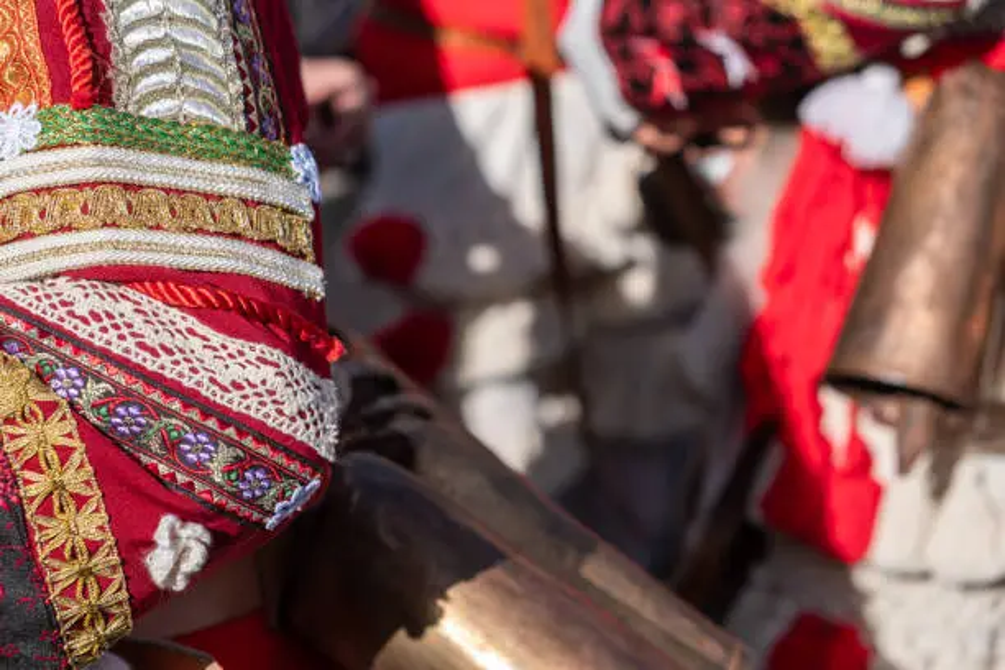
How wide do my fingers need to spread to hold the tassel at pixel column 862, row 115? around 7 centimeters
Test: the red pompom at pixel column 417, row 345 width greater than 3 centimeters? yes
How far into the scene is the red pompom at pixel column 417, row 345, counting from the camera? around 161 centimeters
